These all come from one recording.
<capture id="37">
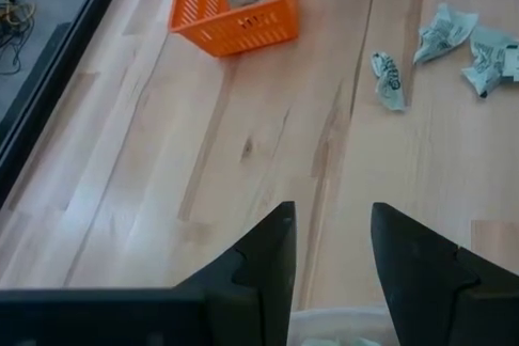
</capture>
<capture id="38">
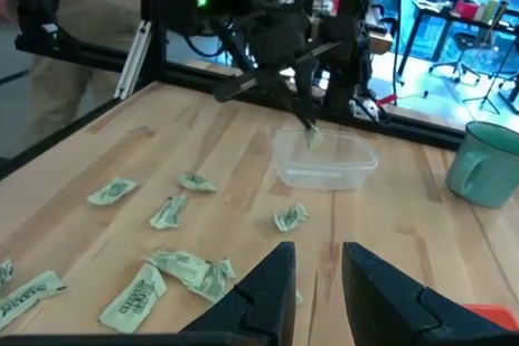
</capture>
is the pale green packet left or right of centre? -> left
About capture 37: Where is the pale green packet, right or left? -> right
